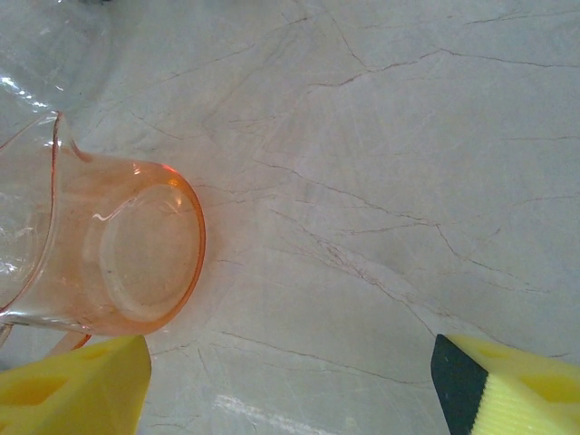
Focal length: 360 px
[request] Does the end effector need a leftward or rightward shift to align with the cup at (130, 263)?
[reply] left
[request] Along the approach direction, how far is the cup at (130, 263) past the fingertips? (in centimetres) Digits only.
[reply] 12.5
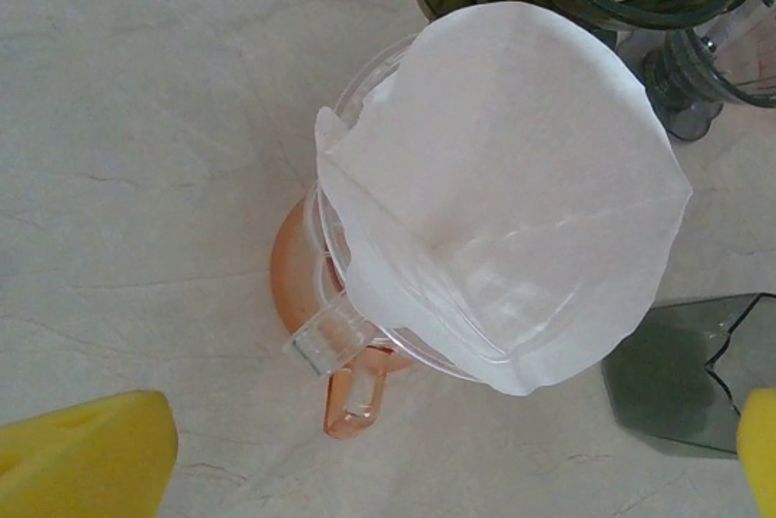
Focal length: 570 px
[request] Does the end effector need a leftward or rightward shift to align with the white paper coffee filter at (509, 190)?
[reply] right
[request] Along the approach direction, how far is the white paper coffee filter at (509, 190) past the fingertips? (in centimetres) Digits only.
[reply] 10.5
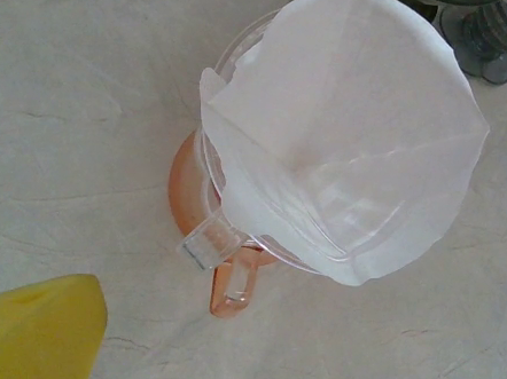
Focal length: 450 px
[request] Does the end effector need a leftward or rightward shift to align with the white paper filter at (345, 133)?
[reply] right
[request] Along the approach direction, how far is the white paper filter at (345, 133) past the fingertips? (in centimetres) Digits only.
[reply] 10.9
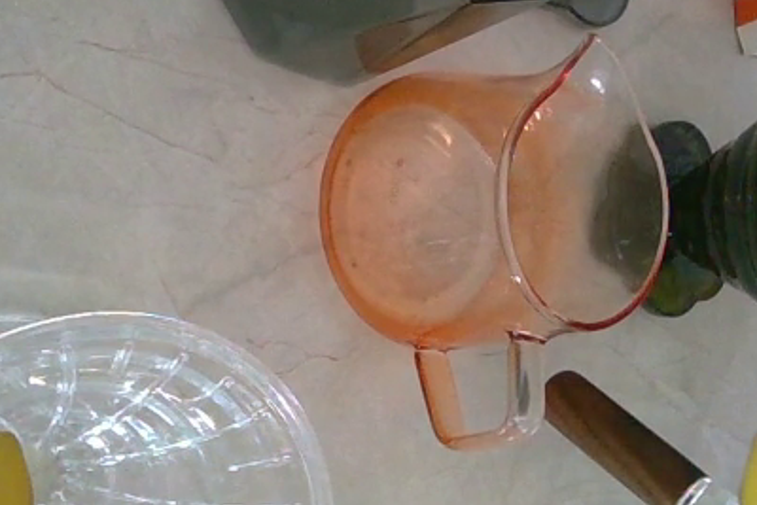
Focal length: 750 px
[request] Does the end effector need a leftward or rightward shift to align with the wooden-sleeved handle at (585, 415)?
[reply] right
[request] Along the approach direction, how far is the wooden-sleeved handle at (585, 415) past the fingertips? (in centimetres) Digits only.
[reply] 13.6
